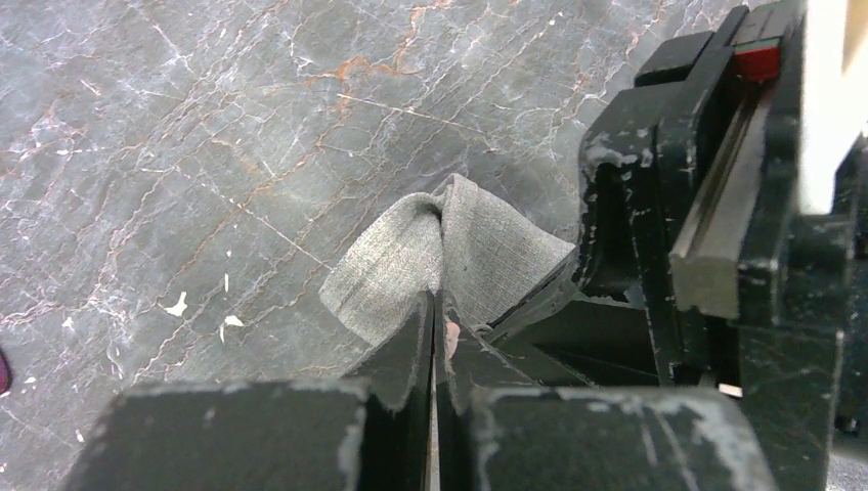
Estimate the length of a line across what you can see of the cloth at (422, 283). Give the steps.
True size ≈ 7.7 cm
Opposite edges: (364, 339), (507, 204)
Apparent size = √((507 - 364)² + (339 - 204)²) = 197 px
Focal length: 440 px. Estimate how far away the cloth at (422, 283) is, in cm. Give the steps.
Depth = focal length · true size / apparent size = 440 · 7.7 / 197 = 17.2 cm
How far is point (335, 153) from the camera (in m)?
0.210
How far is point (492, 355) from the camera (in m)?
0.091
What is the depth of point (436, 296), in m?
0.141
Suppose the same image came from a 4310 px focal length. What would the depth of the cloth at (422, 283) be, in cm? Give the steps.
Depth = focal length · true size / apparent size = 4310 · 7.7 / 197 = 168.5 cm
